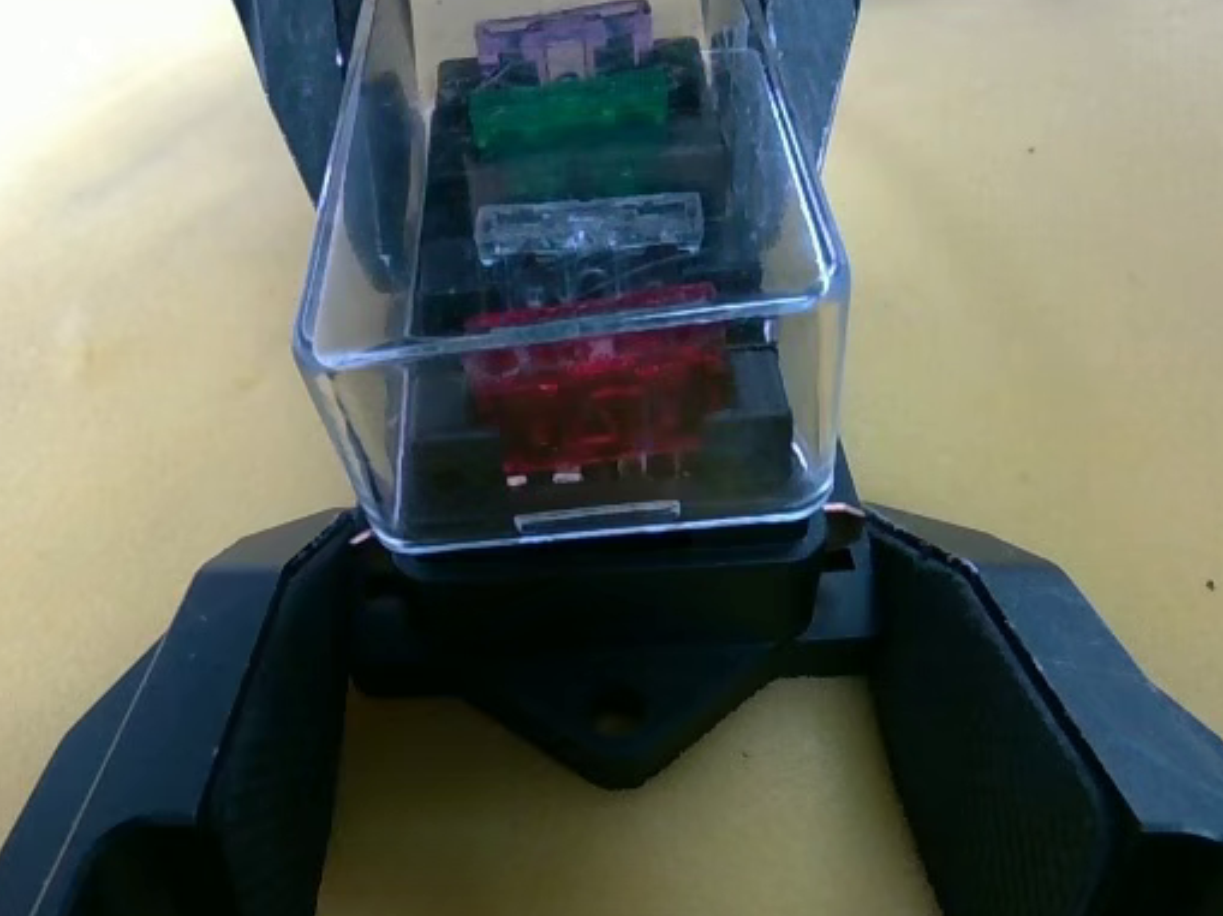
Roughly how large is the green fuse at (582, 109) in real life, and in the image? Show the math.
Physical span: about 2.0 cm
Opposite edges: (473, 125), (668, 97)
Span in pixels = sqrt((668 - 473)^2 + (125 - 97)^2) = 197 px
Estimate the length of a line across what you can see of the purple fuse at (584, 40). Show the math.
Physical span: about 1.9 cm
Opposite edges: (478, 57), (650, 31)
Span in pixels = sqrt((650 - 478)^2 + (57 - 31)^2) = 174 px
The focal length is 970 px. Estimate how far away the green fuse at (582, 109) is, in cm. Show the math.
Depth = focal length * physical span / span in pixels = 970 * 2.0 / 197 = 9.8 cm
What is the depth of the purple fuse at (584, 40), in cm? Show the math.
Depth = focal length * physical span / span in pixels = 970 * 1.9 / 174 = 10.6 cm
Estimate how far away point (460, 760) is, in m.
0.09
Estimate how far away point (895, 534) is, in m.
0.09
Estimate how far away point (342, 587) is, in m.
0.09
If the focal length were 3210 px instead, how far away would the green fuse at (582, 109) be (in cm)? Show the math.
Depth = focal length * physical span / span in pixels = 3210 * 2.0 / 197 = 32.6 cm
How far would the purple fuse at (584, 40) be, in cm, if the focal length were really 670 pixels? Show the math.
Depth = focal length * physical span / span in pixels = 670 * 1.9 / 174 = 7.3 cm
